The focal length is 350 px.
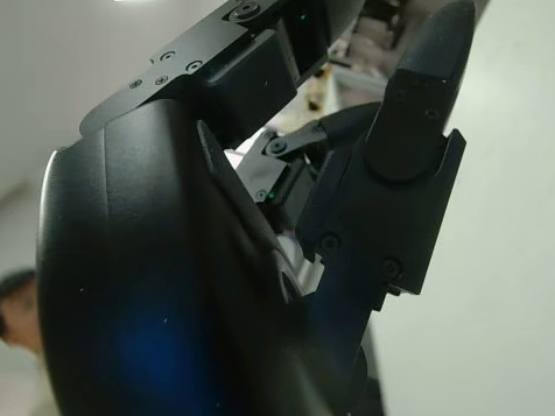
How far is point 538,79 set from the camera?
383 millimetres

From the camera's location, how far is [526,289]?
346 mm

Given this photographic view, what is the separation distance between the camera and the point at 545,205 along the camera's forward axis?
13.34 inches

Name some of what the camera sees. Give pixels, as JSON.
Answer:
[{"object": "person", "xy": [9, 312]}]

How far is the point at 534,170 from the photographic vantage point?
0.36 m

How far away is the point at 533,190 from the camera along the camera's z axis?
0.36 meters

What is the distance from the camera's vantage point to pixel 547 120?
358 millimetres
